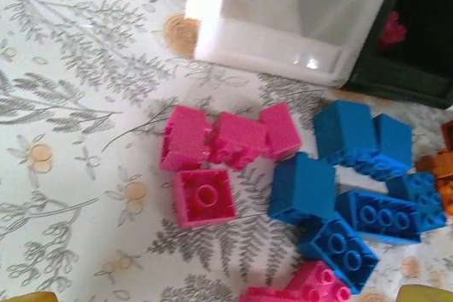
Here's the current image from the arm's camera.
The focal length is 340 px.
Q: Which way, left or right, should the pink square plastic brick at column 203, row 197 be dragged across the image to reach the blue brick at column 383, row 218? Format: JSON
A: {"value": "right"}
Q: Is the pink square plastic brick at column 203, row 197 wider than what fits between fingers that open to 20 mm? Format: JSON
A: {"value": true}
